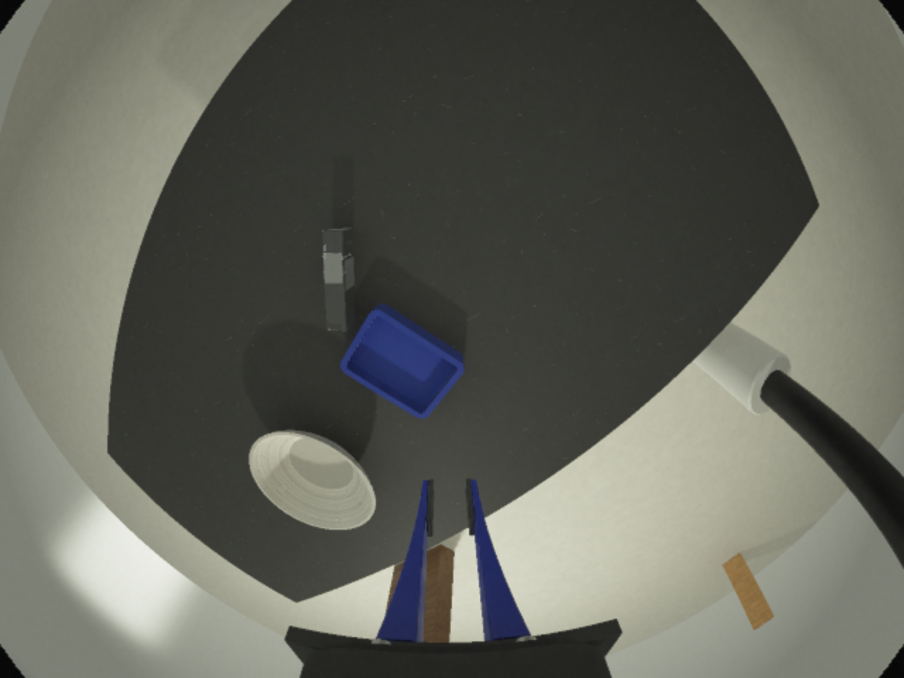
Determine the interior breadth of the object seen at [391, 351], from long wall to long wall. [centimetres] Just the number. 6.3
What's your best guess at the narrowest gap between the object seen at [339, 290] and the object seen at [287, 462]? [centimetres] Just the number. 11.3
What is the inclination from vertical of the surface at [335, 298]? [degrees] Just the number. 90
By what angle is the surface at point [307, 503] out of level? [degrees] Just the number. 49
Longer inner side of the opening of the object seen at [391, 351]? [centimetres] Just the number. 8.8
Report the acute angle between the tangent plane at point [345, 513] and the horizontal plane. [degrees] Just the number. 52
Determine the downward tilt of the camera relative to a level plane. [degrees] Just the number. 68
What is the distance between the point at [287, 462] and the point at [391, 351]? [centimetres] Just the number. 21.8
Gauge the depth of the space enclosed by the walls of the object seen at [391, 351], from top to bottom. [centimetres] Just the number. 1.4
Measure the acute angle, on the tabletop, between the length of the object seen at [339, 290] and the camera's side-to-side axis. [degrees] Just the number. 87
